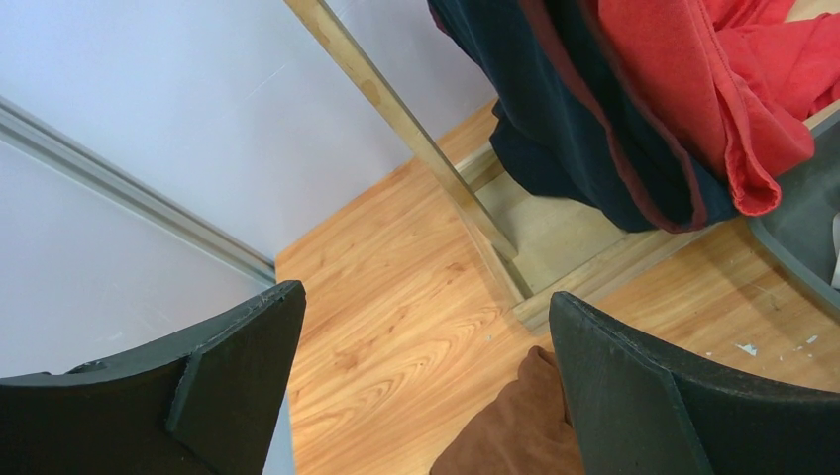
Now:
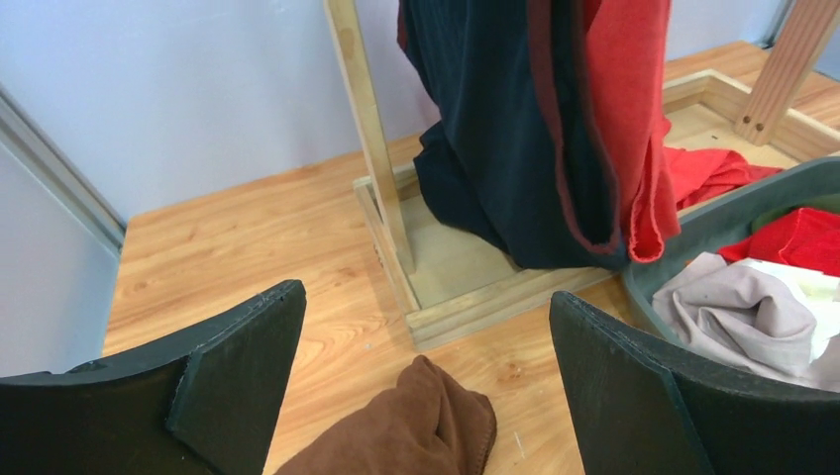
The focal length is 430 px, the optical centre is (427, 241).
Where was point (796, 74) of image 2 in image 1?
out of view
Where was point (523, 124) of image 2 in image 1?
[566, 112]
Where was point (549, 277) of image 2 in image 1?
[654, 238]
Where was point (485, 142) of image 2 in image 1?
[543, 122]
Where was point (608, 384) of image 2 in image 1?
on the gripper
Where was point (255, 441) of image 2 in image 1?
on the gripper
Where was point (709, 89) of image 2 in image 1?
out of view
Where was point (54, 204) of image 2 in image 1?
[220, 266]
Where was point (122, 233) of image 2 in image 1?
[273, 271]
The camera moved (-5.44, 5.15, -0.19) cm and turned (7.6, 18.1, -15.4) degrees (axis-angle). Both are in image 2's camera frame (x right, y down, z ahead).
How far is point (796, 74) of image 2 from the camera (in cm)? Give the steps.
Match in image 1: out of view, so can't triangulate
Estimated depth ≈ 50.7 cm
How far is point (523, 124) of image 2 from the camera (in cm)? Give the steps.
Match in image 1: (566, 112)
Lens distortion: small
Without the rotation = (566, 112) rotated by (-7.6, -18.1, 15.4) degrees = (445, 198)
Shift in x = 445 - 523 = -78 px
Pixels from centre = 445 - 427 = 18 px
Depth = (focal length × move right - pixels from centre × move ahead) / shift = (430 × (-5.44) - 18 × (-0.19)) / (-78) = (-2339.2 - (-3.42)) / (-78) = -2335.78 / (-78) = 29.9 cm
